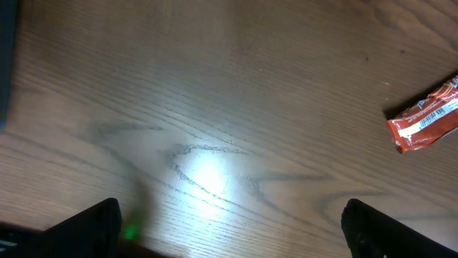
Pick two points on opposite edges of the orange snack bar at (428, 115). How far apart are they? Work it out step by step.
Actual size ~ 5.1 cm
Endpoints: (419, 101), (442, 136)
Apparent size = sqrt((442 - 419)**2 + (136 - 101)**2) = 42 px
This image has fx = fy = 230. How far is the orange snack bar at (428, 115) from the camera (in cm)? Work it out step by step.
Depth = focal length * actual size / apparent size = 230 * 5.1 / 42 = 27.9 cm
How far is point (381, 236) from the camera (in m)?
0.071
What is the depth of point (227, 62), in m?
0.251
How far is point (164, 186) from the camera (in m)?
0.298
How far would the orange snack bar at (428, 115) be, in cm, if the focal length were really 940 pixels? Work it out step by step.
Depth = focal length * actual size / apparent size = 940 * 5.1 / 42 = 114.1 cm
